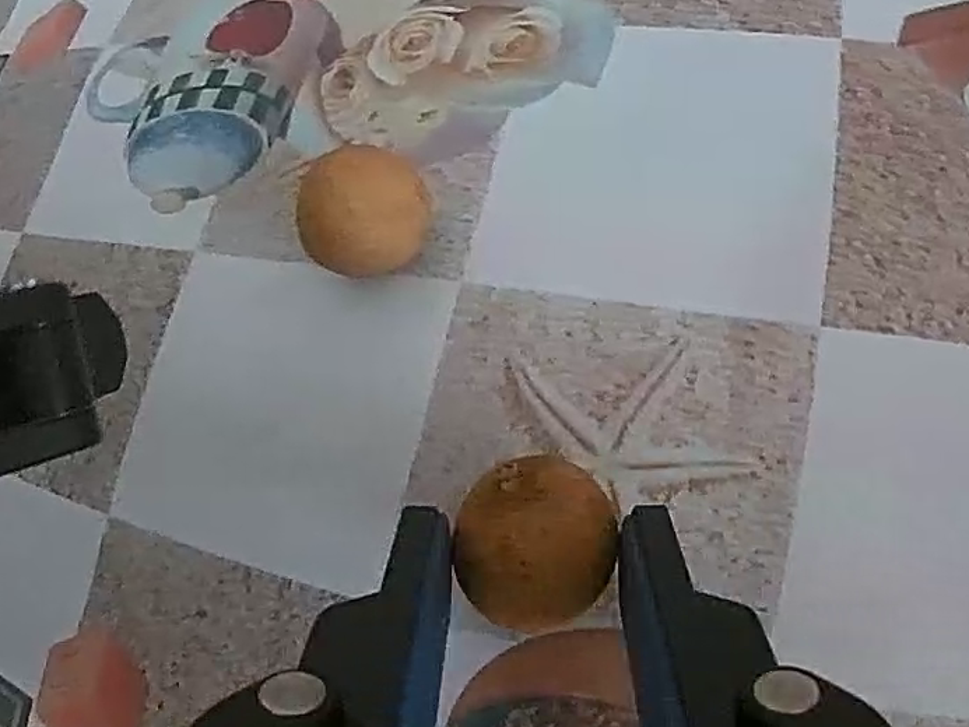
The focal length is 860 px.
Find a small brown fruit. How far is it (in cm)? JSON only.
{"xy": [532, 534], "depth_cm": 11.8}
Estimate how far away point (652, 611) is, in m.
0.097
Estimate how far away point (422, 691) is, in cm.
8.7
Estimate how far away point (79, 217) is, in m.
0.202
